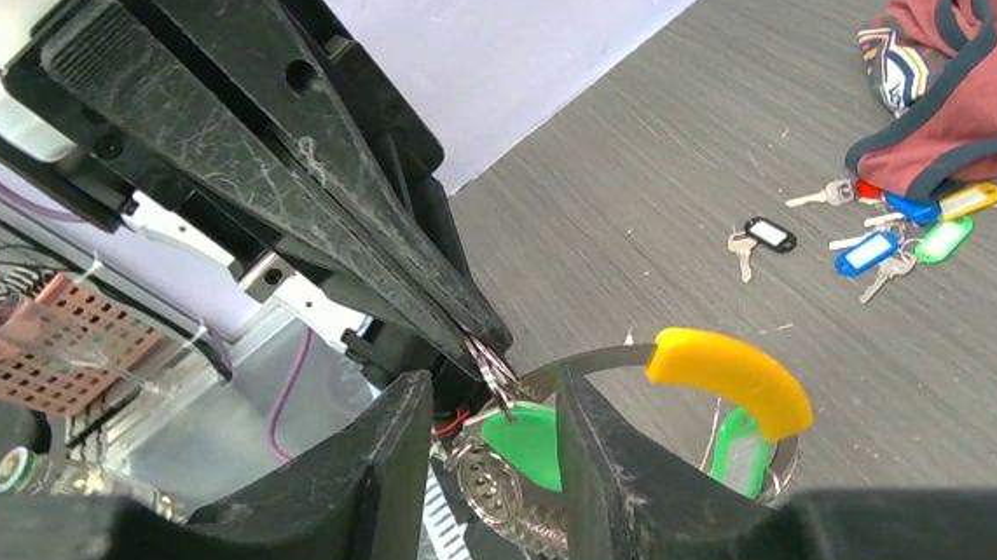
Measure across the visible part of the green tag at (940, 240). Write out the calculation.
Actual size ~ 4.7 cm
Edges: (920, 261), (964, 217)
Size in pixels = sqrt((964 - 920)**2 + (261 - 217)**2) = 62 px
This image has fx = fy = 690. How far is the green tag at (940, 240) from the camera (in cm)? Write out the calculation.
Distance = focal length * actual size / size in pixels = 690 * 4.7 / 62 = 52.3 cm
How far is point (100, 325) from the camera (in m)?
0.86
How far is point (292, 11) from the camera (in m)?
0.19
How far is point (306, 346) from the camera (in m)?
0.80
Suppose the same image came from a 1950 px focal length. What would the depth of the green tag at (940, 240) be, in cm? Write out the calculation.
Distance = focal length * actual size / size in pixels = 1950 * 4.7 / 62 = 147.8 cm
